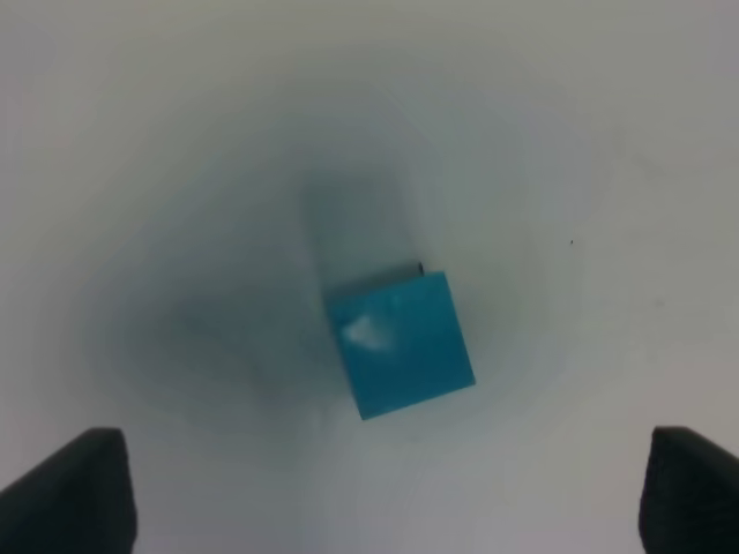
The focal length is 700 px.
Need depth of the blue block from the camera. Use cm. Tell me briefly. -> Its depth is about 23.0 centimetres.
Could you tell me how far to the left or right the blue block is from the fingers, in cm? Tell me briefly. -> About 0.5 centimetres right, I think.
